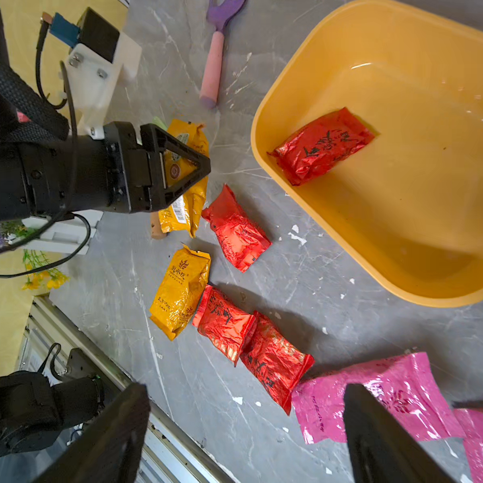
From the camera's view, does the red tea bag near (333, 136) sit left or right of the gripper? right
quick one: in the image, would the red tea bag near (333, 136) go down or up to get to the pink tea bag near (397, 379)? down
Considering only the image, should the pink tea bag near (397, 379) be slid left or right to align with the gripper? left
